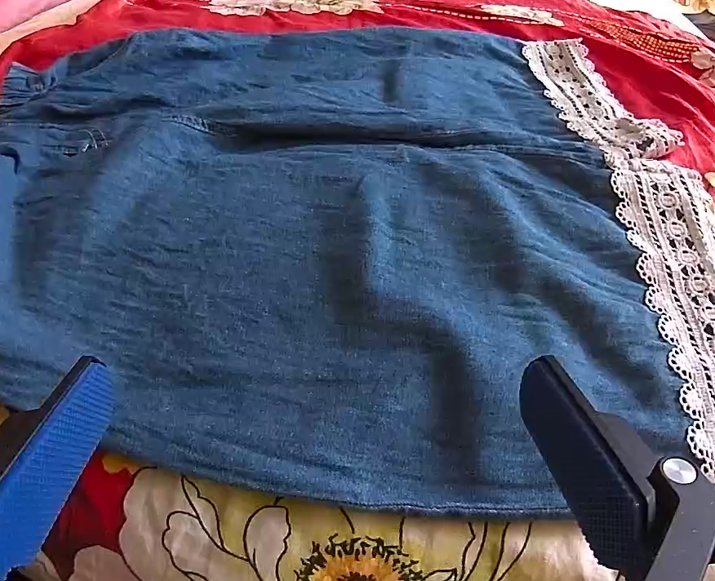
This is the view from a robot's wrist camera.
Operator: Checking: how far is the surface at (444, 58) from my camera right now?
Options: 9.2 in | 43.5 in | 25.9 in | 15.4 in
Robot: 15.4 in
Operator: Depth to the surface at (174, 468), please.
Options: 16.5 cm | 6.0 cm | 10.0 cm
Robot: 16.5 cm
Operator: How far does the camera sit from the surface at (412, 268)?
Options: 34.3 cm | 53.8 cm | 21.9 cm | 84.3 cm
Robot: 21.9 cm
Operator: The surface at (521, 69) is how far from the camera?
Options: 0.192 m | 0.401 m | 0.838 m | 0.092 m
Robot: 0.401 m
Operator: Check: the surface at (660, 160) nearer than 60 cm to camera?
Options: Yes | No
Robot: Yes
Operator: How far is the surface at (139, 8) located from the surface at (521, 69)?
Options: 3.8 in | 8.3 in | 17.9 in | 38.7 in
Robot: 17.9 in
